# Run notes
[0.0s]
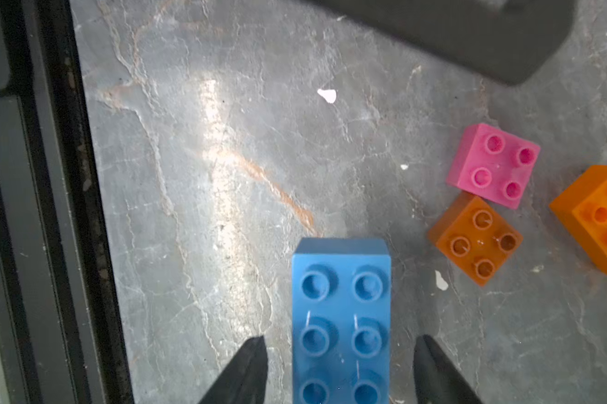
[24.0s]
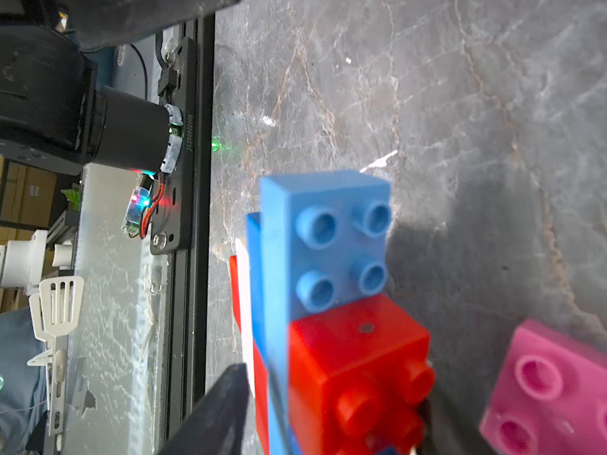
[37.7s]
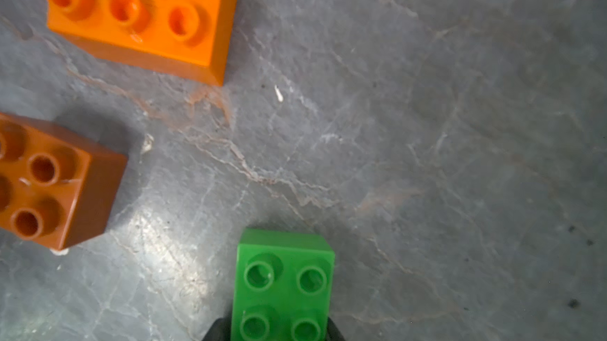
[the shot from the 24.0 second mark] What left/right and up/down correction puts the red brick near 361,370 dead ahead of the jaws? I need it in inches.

right 0.3 inches, up 1.1 inches

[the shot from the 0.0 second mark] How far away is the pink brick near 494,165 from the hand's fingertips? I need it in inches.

about 4.3 inches

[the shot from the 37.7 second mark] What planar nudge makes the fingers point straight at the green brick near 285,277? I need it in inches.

right 0.1 inches, up 1.2 inches

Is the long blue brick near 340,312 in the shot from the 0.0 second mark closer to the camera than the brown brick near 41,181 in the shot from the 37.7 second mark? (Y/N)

N

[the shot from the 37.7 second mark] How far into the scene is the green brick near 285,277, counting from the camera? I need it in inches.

about 3.0 inches

